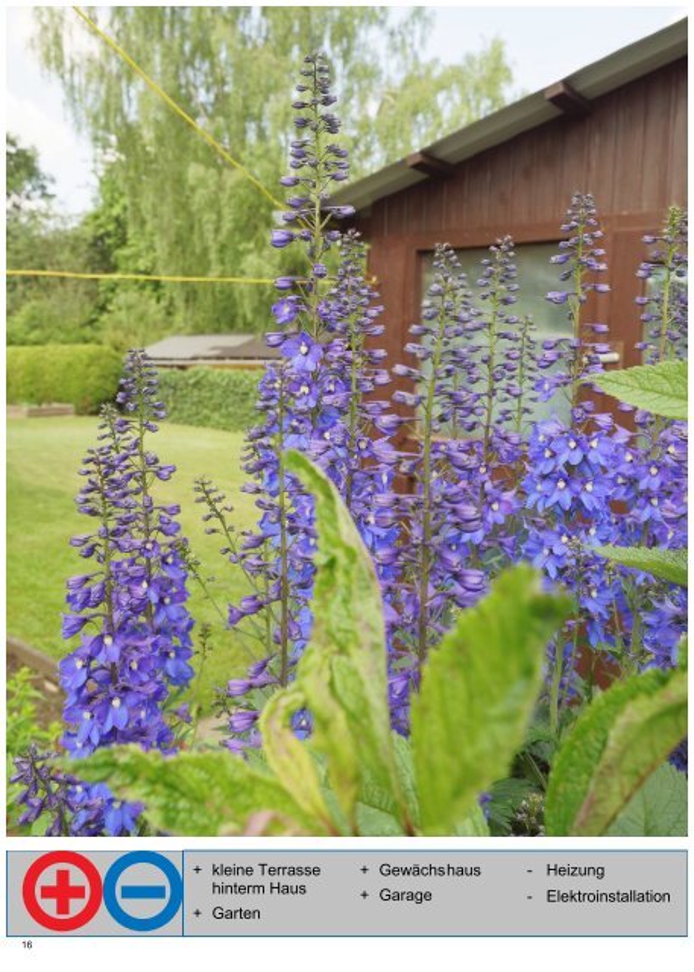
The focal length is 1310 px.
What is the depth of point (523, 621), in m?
0.74
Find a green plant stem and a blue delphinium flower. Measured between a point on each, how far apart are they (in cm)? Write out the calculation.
Green plant stem: pixel (427, 492), depth: about 120.6 cm
Blue delphinium flower: pixel (307, 413), depth: about 136.3 cm
Offset in the image plane: about 14.1 cm
Depth offset = 136.3 - 120.6 = 15.7 cm
Straight-line distance = sqrt(offset in the image plane^2 + depth offset^2) = sqrt(14.1^2 + 15.7^2) = 21.1 cm
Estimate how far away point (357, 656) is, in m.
0.80
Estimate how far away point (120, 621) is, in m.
1.34
